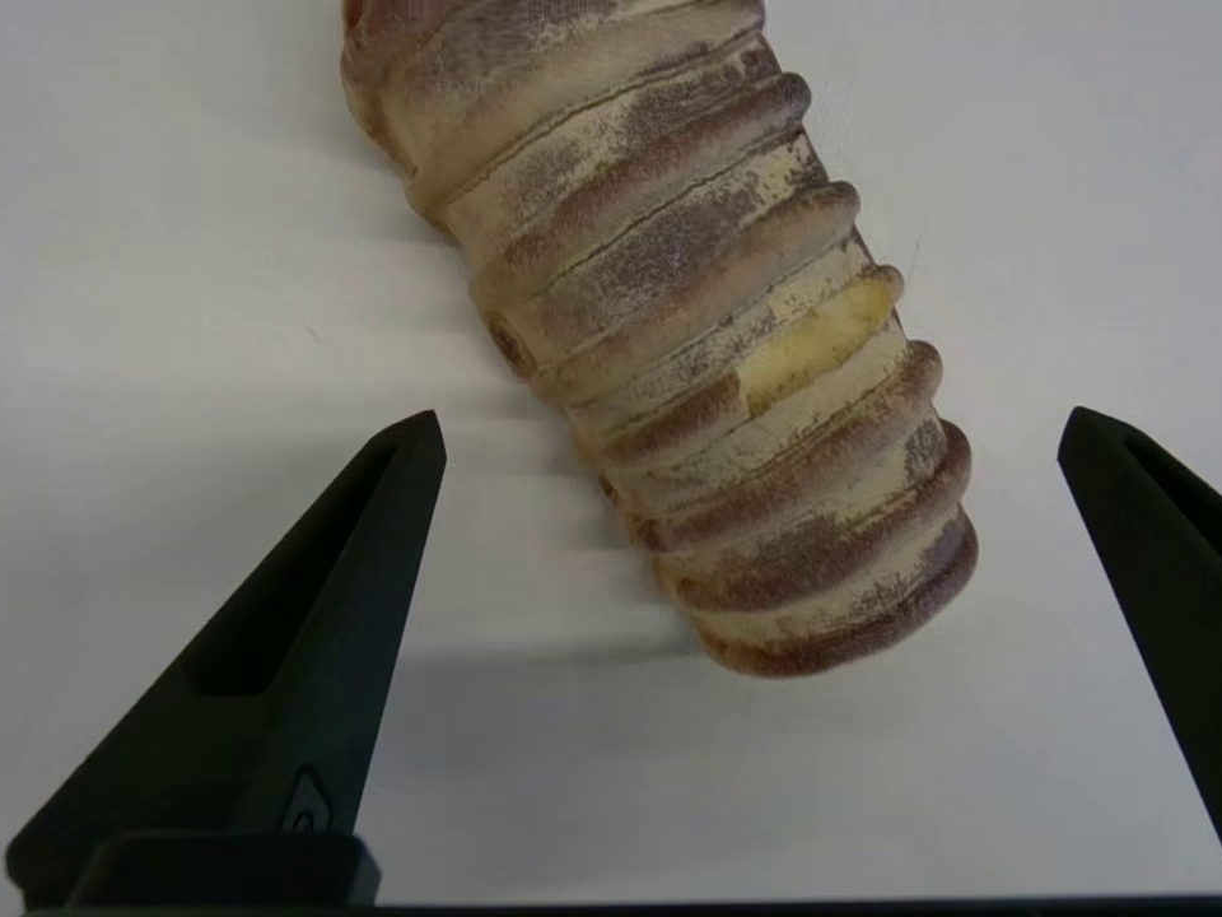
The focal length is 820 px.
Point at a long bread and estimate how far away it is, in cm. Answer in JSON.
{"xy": [690, 345], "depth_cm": 12.6}
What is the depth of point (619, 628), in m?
0.168
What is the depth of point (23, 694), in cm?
13.1
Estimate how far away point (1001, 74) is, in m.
0.205
